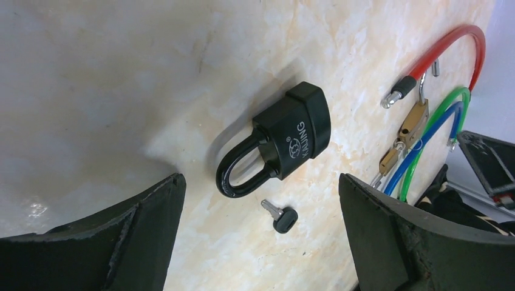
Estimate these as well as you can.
How far ahead, along the approach direction, is the black-headed key at (285, 215) from the gripper fingers? Answer in m. Return JSON. Answer: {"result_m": 0.028}
Which way is the black-headed key at (285, 215) from the gripper, left or right? Return JSON. Answer: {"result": "right"}
